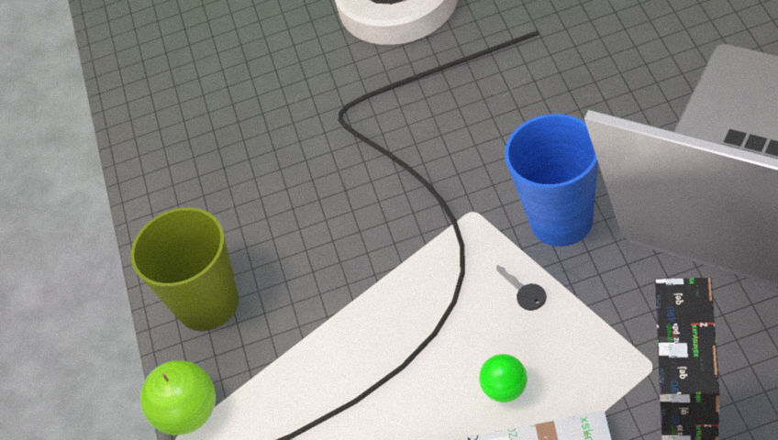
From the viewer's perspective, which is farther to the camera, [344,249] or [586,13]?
[586,13]

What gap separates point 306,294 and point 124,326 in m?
1.144

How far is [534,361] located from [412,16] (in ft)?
1.331

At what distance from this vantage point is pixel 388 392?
114.2cm

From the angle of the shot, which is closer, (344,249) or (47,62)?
(344,249)

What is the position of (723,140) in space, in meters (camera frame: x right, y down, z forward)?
(0.302, -0.072, 1.221)

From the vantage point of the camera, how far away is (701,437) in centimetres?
94.9

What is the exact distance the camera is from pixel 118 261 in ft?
7.808

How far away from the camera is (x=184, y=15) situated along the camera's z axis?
4.826 ft

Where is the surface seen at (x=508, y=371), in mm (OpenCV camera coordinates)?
(97, 123, 1089)

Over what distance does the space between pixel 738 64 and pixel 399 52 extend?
0.336m

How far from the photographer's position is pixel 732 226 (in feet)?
3.474

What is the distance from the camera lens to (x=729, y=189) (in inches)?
39.26

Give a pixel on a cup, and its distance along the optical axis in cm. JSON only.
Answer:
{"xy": [181, 258], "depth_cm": 122.1}

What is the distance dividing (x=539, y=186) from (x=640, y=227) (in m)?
0.100

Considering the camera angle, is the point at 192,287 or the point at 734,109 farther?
the point at 734,109

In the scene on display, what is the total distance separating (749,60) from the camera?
1.271 metres

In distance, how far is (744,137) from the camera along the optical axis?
3.994 ft
